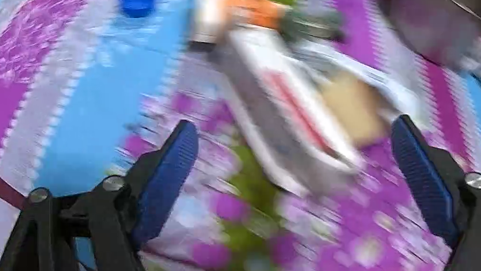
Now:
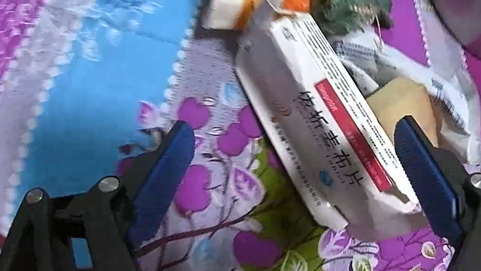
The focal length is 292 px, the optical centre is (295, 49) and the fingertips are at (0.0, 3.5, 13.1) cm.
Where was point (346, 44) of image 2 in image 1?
[301, 50]
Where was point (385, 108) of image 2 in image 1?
[338, 101]
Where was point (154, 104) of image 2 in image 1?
[153, 96]
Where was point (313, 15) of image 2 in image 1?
[278, 32]
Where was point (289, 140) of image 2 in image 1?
[258, 124]
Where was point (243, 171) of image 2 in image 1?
[221, 146]
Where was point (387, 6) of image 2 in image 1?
[341, 23]
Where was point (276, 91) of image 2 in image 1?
[248, 88]
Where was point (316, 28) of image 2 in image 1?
[280, 42]
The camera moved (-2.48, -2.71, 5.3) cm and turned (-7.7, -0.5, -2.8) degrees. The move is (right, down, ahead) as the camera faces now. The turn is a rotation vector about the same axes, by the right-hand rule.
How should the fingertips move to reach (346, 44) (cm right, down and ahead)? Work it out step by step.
In image 1: (301, 50)
Lens distortion: small
Corrected for the turn = (301, 50) rotated by (7.7, 0.5, 2.8) degrees = (305, 11)
Parallax in x = 305 - 346 = -41 px
Pixels from centre = 305 - 295 = 10 px
Depth = (focal length × move right - pixels from centre × move ahead) / parallax = (292 × (-2.48) - 10 × 5.3) / (-41) = (-724.16 - 53) / (-41) = -777.16 / (-41) = 19.0 cm
Right of the camera = (x - centre x) × depth / focal length = (346 - 295) × 19.0 / 292 = 3.3 cm
Down from the camera = (y - centre y) × depth / focal length = (44 - 49) × 19.0 / 292 = -0.3 cm
From the fingertips = (right, down, depth) - fingertips = (3.3, -0.3, 19.0) - (0.0, 3.5, 13.1) = (3.3, -3.8, 5.9) cm
If I closed now, would that point be between the fingertips? no
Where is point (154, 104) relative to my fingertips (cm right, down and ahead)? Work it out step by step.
In image 1: (153, 96)
Lens distortion: large, but it has little effect on this depth
Corrected for the turn = (153, 96) rotated by (7.7, 0.5, 2.8) degrees = (157, 49)
Parallax in y = 49 - 104 = -55 px
Pixels from centre = 49 - 49 = 0 px
Depth = (focal length × move down - pixels from centre × move ahead) / parallax = (292 × (-2.71) - 0 × 5.3) / (-55) = (-791.32 - 0) / (-55) = -791.32 / (-55) = 14.4 cm
Right of the camera ≈ -7.7 cm
Down from the camera ≈ 3.0 cm
From the fingertips = (right, down, depth) - fingertips = (-7.7, 3.0, 14.4) - (0.0, 3.5, 13.1) = (-7.7, -0.5, 1.3) cm
If I closed now, would that point be between the fingertips? no
